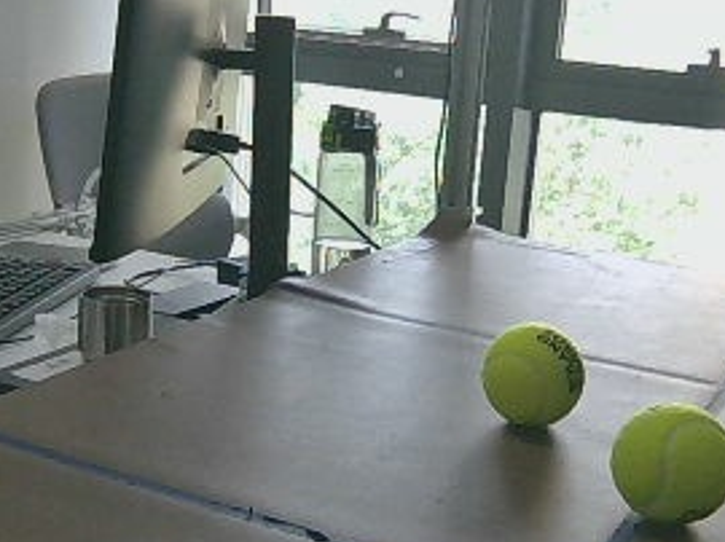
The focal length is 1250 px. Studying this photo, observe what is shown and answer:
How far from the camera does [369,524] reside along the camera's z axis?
0.659m

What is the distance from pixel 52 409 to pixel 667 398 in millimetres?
431

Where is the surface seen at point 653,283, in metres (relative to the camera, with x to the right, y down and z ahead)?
(0.294, 0.012, 1.259)

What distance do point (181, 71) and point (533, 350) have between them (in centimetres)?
48.7

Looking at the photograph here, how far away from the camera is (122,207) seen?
1.033 metres

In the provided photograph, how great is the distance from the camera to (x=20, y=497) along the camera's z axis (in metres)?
0.661

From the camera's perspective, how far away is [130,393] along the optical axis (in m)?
0.830

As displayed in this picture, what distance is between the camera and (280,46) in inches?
48.45

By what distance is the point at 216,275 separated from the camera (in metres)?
1.533

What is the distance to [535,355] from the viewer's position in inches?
31.48

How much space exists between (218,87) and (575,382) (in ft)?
1.995

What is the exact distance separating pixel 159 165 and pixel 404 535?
0.558m

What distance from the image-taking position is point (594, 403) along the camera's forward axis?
883mm

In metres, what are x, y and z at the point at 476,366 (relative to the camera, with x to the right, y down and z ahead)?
(0.087, 0.072, 0.947)

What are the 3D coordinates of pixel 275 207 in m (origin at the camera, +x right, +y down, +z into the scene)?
(-0.088, -0.064, 1.261)

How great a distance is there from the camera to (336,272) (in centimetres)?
119.6

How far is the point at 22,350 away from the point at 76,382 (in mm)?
388
